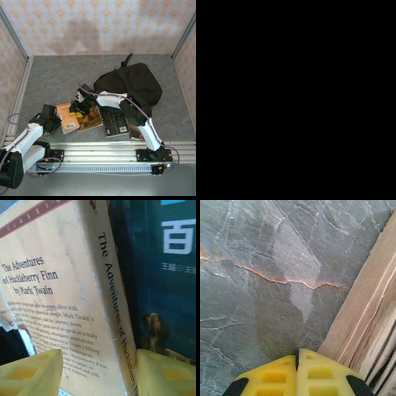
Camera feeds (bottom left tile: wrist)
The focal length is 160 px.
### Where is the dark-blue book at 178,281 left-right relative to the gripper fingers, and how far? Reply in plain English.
3.1cm right to line up with the dark-blue book at 178,281.

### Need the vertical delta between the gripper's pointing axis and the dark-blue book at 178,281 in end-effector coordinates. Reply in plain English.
Jog 5.0cm up.

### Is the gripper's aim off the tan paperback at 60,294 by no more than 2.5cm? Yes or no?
No.

